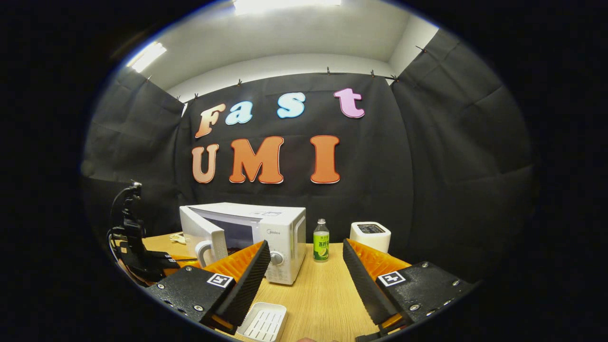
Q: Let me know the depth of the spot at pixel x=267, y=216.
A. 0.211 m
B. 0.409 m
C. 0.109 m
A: B.
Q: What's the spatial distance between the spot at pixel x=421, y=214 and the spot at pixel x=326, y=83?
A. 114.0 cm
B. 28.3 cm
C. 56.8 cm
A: A.
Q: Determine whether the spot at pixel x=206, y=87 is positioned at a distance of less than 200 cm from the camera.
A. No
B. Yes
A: B.
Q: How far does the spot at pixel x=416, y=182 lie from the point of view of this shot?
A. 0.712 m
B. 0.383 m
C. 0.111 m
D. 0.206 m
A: A.
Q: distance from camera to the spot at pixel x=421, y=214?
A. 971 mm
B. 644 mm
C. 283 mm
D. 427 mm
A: B.
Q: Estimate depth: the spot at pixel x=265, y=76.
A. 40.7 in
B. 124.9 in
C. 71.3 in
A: A.
